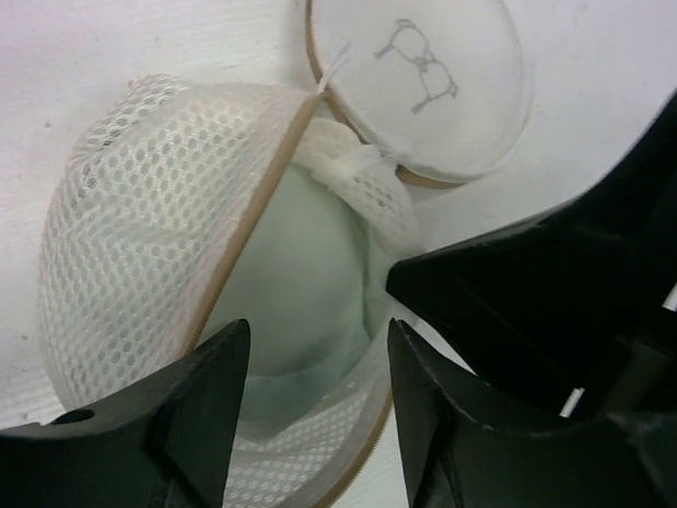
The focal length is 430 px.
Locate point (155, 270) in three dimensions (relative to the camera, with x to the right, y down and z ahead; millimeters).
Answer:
(-61, 6, 143)

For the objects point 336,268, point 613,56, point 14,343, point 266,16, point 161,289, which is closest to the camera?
point 161,289

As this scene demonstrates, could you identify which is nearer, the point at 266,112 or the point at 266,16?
the point at 266,112

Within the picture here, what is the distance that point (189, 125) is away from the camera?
0.15 metres

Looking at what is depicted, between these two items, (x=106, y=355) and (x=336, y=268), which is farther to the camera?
(x=336, y=268)

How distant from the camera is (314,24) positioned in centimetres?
24.6

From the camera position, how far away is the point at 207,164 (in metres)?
0.15

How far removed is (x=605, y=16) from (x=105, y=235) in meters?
0.35

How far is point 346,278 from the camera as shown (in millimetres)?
176

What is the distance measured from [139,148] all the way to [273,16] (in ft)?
0.44

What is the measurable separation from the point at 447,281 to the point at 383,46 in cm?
17.4

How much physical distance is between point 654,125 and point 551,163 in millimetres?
230

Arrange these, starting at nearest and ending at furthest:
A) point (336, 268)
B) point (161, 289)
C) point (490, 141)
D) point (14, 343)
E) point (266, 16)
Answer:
point (161, 289) → point (336, 268) → point (14, 343) → point (266, 16) → point (490, 141)

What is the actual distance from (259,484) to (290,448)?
0.02 m

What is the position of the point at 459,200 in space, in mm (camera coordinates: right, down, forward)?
(79, -35, 277)

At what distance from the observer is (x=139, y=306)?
0.468ft

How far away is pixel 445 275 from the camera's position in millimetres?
149

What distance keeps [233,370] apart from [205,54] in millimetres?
179

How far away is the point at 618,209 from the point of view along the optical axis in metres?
0.10

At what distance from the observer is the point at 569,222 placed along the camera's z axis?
10.6cm

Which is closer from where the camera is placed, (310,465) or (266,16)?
(310,465)

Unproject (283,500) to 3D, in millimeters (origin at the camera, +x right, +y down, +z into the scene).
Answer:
(-22, 100, 171)

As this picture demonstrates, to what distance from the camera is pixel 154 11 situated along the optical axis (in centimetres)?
22.4
